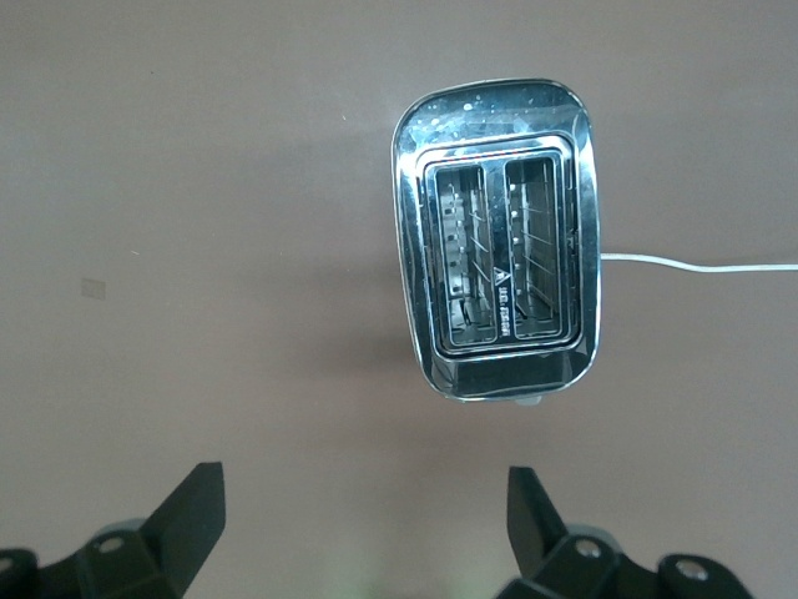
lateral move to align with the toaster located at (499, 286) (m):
0.090 to the right
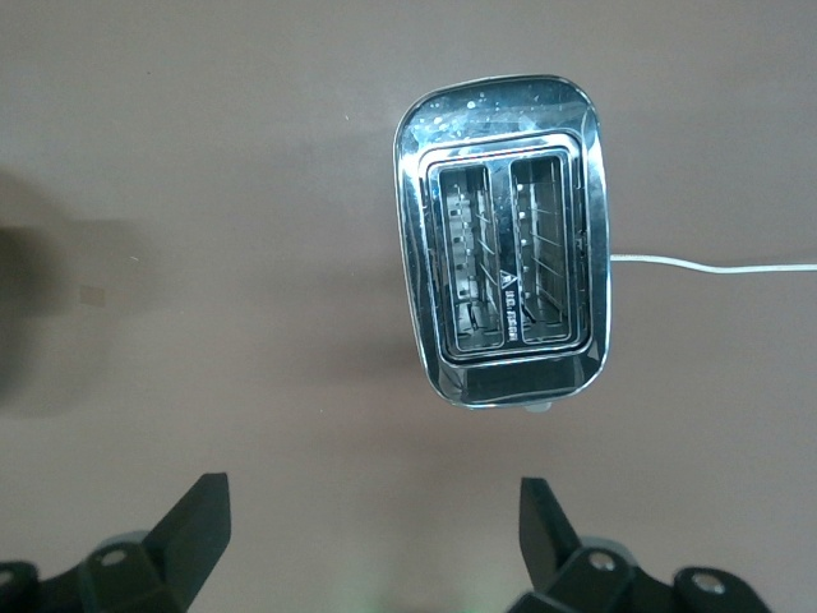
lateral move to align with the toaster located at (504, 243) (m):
0.083 to the right
